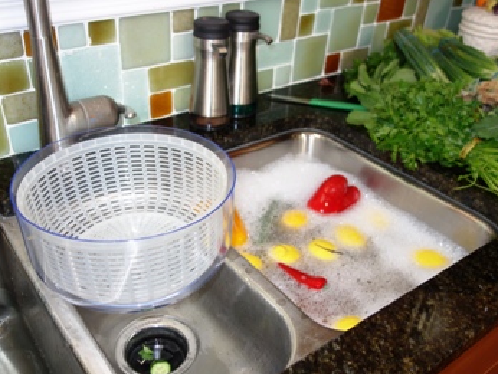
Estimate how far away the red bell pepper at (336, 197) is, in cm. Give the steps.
Edge pixels: (346, 177), (315, 211)
Physical span ~ 9.1 cm
Span in pixels = sqrt((346 - 315)**2 + (211 - 177)**2) = 46 px
Focal length ~ 520 px
Depth = focal length * physical span / span in pixels = 520 * 9.1 / 46 = 102.9 cm
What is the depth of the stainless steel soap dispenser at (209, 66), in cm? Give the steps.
Edge pixels: (209, 16), (209, 130)
Physical span ~ 21.9 cm
Span in pixels = 130 - 16 = 114 px
Depth = focal length * physical span / span in pixels = 520 * 21.9 / 114 = 99.9 cm
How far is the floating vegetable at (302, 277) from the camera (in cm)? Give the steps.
Edge pixels: (278, 265), (327, 282)
Physical span ~ 8.6 cm
Span in pixels = sqrt((327 - 278)**2 + (282 - 265)**2) = 52 px
Depth = focal length * physical span / span in pixels = 520 * 8.6 / 52 = 86.0 cm
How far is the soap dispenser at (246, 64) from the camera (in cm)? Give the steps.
Edge pixels: (248, 9), (252, 115)
Physical span ~ 21.5 cm
Span in pixels = sqrt((252 - 248)**2 + (115 - 9)**2) = 106 px
Depth = focal length * physical span / span in pixels = 520 * 21.5 / 106 = 105.5 cm
